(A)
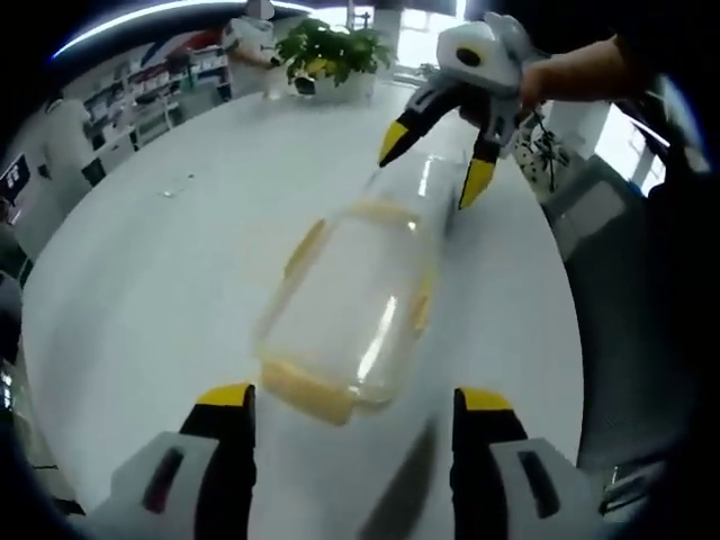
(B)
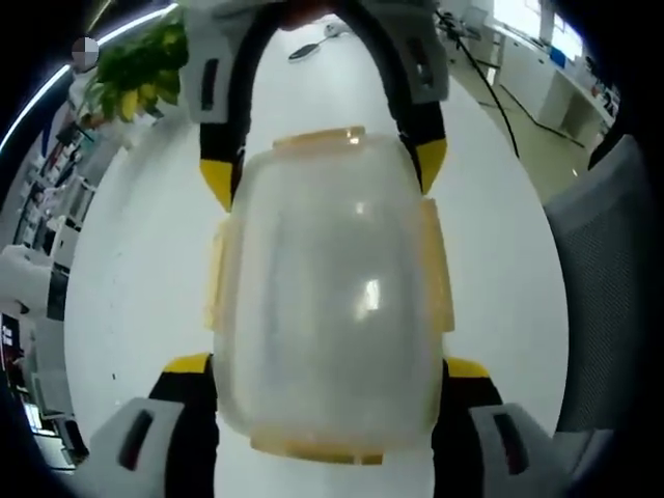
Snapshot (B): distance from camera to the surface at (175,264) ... 20.8 centimeters
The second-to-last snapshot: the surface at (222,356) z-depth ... 14.8 centimeters
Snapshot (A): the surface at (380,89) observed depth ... 91.1 centimeters
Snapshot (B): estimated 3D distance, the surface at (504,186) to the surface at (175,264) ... 37.2 centimeters
